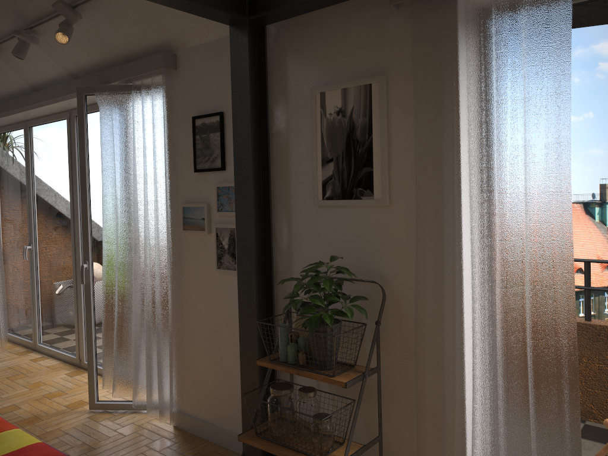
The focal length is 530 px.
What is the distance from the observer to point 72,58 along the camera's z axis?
378cm

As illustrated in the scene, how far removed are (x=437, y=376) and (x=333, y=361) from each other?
1.49 feet

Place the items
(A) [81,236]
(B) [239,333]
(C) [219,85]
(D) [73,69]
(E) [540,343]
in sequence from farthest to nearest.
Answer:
(A) [81,236] > (D) [73,69] > (C) [219,85] > (B) [239,333] > (E) [540,343]

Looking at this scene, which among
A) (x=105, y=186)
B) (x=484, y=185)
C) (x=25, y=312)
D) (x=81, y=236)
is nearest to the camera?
(x=484, y=185)

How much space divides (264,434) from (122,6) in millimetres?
2487

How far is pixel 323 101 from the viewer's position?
2.53 meters

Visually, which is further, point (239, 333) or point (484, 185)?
point (239, 333)

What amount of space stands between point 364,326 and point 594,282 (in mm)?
978

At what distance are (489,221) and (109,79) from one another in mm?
2712

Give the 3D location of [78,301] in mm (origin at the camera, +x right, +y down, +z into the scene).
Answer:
(-1967, 835, 4593)

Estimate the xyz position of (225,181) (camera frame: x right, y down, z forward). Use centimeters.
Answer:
(-45, -14, 302)

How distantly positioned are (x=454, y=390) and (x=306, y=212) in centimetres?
107

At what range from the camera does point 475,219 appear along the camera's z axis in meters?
2.03

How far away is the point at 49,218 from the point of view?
493 cm

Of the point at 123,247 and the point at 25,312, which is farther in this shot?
the point at 25,312

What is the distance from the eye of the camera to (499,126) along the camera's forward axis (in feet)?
6.42

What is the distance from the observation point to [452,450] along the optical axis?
2.11 m

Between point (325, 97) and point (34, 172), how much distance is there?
3750mm

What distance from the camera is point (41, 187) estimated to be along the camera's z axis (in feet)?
16.4

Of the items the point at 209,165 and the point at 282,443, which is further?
the point at 209,165

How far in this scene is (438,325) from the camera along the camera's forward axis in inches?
86.4

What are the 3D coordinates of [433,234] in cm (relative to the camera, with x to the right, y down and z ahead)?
(54, 12, 219)

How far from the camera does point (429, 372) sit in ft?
7.19
